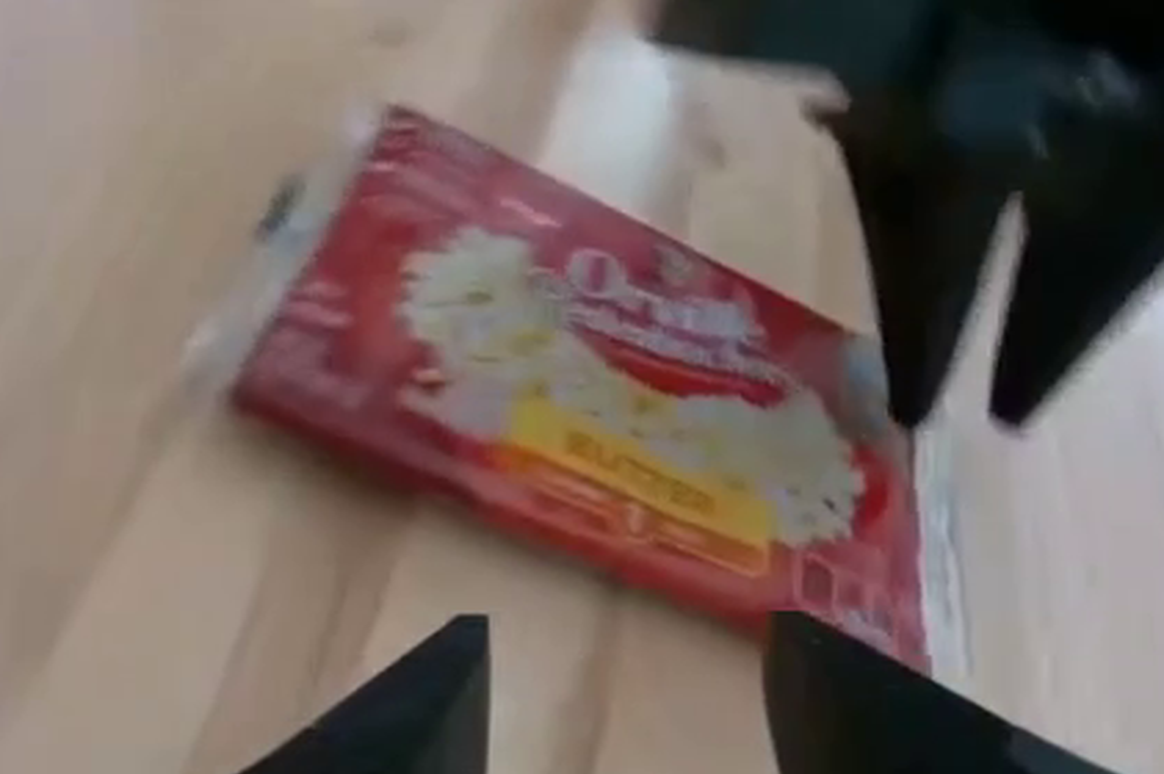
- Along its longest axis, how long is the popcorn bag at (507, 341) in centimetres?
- 16.7 centimetres.
